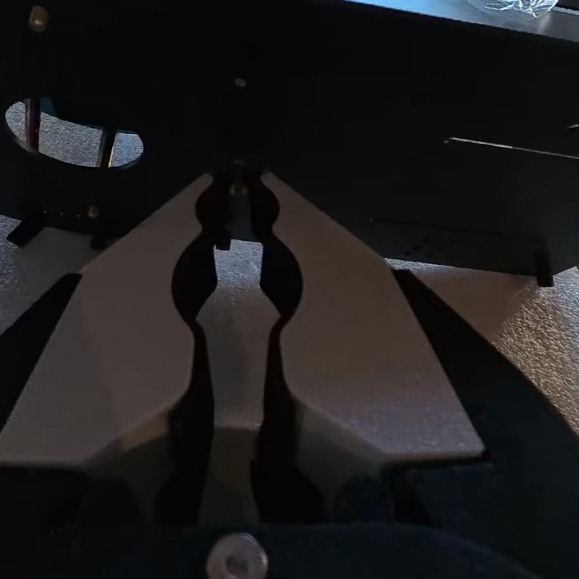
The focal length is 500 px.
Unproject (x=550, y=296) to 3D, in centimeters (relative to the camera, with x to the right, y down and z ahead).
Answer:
(11.3, 0.0, 23.6)

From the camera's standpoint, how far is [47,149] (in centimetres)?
20.1

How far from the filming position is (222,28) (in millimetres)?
98

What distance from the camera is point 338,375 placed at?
3.10 inches

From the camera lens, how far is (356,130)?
133 mm

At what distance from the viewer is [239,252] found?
219mm

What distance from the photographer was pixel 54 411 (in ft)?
0.231

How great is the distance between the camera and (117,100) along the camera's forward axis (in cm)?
12.0

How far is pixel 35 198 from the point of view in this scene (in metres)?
0.178

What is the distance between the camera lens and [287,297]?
10.7 cm

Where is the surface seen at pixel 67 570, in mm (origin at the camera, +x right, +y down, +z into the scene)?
(-22, 27, 53)

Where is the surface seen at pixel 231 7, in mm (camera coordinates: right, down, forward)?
(-12, -57, 93)
